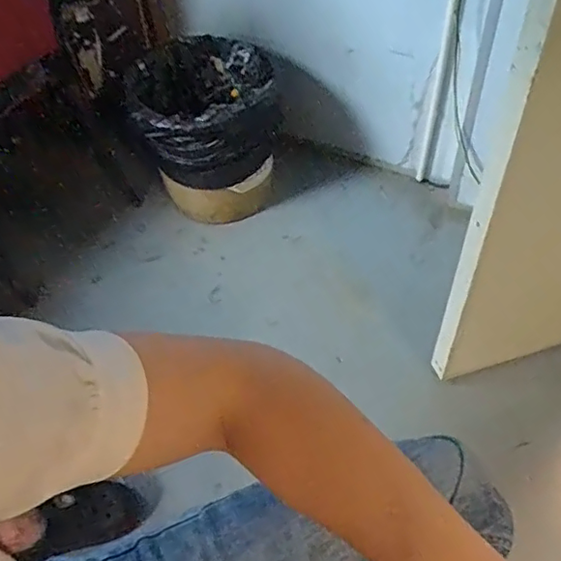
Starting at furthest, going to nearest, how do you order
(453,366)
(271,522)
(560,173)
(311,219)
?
(311,219), (453,366), (560,173), (271,522)

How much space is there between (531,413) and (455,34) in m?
0.904

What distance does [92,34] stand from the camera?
1203 mm

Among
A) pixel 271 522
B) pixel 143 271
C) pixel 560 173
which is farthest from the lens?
pixel 143 271

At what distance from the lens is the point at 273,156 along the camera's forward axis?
60.38 inches

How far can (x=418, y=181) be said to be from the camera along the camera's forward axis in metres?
1.666

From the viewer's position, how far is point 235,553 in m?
0.488

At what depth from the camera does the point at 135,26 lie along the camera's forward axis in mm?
1255

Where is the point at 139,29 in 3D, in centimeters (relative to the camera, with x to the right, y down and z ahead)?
(-30.9, -55.2, 126.7)

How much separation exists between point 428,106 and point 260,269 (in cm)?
63.5

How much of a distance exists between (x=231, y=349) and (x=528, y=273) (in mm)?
839

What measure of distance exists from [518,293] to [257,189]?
2.357 ft

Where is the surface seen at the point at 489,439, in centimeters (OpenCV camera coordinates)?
(41.7, 31.7, 112.3)

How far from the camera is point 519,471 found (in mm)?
1083

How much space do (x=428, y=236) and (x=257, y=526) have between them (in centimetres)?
115.9

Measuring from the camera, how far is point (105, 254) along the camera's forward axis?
1356 mm

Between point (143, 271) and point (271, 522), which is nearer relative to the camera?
point (271, 522)

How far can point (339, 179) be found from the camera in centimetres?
163.5

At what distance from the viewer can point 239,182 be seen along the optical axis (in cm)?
146.0

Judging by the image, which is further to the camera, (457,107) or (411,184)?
(411,184)

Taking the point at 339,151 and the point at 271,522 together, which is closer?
the point at 271,522

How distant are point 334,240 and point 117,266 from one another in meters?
0.558

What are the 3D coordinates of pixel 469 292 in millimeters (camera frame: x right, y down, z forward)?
(339, 21, 1012)
